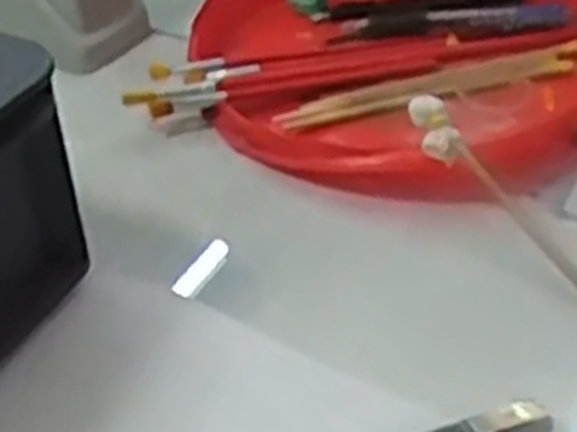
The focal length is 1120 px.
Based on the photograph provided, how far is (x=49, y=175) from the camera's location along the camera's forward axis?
1.647ft

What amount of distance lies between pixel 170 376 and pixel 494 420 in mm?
134

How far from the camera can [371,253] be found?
0.56m

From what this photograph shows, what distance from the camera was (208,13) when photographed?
2.297 ft

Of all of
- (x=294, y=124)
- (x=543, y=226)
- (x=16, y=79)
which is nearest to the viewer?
(x=16, y=79)

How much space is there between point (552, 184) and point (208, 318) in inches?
8.08

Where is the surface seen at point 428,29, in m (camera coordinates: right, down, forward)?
(0.086, -0.115, 0.692)

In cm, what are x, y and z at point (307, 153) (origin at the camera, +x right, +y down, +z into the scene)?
(1.0, -3.4, 60.5)

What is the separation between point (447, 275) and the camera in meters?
0.55

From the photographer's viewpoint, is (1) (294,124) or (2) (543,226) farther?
(1) (294,124)

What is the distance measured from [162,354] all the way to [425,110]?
18.4cm

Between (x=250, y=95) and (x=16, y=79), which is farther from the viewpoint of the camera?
(x=250, y=95)

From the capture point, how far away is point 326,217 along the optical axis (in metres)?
0.58

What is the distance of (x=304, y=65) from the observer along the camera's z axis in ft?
2.21

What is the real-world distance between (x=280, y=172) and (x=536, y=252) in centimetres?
14.9

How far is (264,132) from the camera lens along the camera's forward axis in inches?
24.35

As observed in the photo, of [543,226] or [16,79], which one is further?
[543,226]

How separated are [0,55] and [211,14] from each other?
24.4 cm

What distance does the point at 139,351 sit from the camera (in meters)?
0.49

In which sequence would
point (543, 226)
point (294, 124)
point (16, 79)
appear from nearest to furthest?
point (16, 79), point (543, 226), point (294, 124)

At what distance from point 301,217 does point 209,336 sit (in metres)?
0.11

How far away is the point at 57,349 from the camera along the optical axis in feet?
1.60

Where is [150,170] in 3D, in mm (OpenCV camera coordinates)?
(-77, -25, 619)
